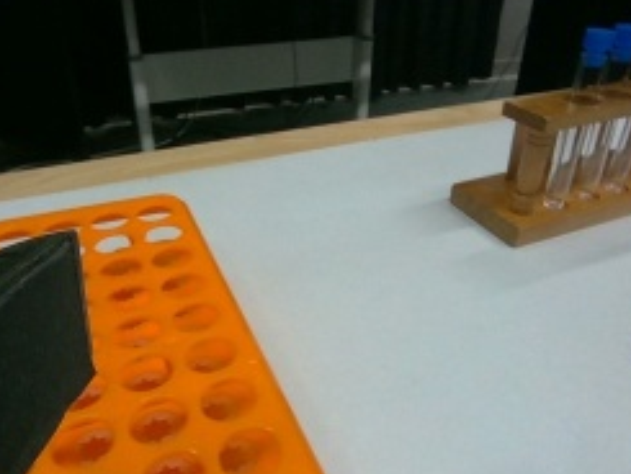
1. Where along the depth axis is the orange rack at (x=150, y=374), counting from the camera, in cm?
approx. 19.5 cm
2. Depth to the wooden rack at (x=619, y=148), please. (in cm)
approx. 38.6 cm
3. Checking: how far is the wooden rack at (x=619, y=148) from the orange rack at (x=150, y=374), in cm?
approx. 34.6 cm
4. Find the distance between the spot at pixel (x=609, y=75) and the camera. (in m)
approx. 0.358 m
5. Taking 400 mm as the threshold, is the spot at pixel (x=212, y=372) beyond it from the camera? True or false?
false
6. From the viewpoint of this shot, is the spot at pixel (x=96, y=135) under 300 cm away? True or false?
true
